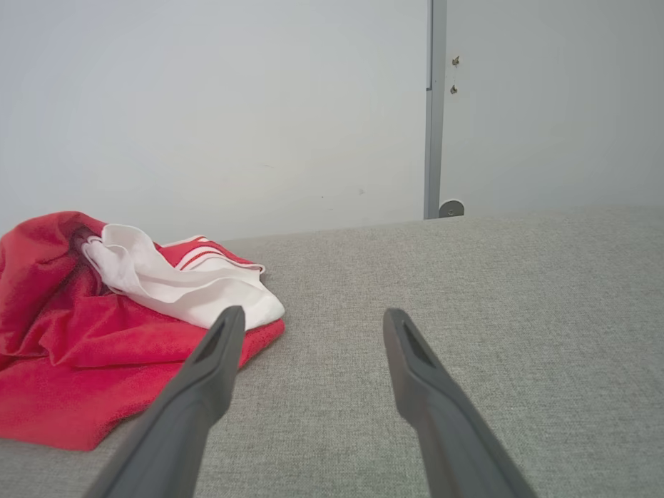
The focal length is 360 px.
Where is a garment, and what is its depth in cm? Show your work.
Pixel: (53, 356)
Endpoints: (54, 447), (88, 216)
Span in the image = sqrt((88 - 54)**2 + (447 - 216)**2) = 233 px
True span ~ 14.1 cm
Depth = focal length * true span / span in the image = 360 * 14.1 / 233 = 21.8 cm
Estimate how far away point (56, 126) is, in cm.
57.3
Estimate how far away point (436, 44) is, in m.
0.509
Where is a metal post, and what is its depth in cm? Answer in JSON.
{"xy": [433, 106], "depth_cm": 54.8}
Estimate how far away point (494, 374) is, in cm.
18.9
